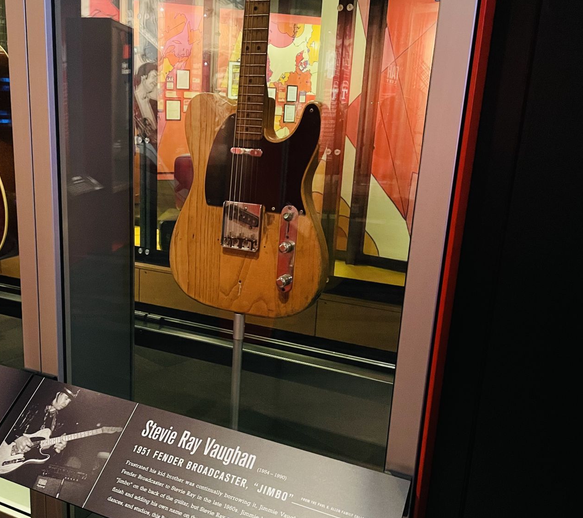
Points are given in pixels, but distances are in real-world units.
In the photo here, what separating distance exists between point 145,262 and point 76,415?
1.45 ft

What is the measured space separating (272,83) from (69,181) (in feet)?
1.61

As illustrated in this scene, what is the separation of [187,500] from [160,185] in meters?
0.76

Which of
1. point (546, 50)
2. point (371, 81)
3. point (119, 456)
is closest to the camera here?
point (546, 50)

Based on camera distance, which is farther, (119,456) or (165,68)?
(165,68)

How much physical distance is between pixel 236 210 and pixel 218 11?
1.54ft

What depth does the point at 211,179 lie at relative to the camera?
1195mm

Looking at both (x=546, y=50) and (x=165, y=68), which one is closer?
(x=546, y=50)

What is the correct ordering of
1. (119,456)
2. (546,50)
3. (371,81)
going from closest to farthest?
(546,50), (119,456), (371,81)

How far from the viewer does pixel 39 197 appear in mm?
1077

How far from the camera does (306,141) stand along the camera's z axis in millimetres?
1129

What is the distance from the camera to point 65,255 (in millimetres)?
1149

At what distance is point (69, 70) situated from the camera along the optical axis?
3.64ft

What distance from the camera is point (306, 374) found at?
4.53 feet

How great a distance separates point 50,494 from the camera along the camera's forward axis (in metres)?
0.97

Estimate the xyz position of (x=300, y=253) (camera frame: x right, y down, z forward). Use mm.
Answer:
(19, -12, 1147)

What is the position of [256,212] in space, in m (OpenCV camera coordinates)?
(-0.08, -0.10, 1.17)

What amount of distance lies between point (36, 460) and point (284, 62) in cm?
97

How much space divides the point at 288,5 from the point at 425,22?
1.02ft

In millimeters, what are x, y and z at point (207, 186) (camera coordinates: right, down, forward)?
(-185, -161, 1200)

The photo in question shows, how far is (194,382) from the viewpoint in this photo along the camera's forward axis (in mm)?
1430

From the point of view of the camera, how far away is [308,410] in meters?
1.33

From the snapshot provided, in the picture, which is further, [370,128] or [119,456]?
[370,128]
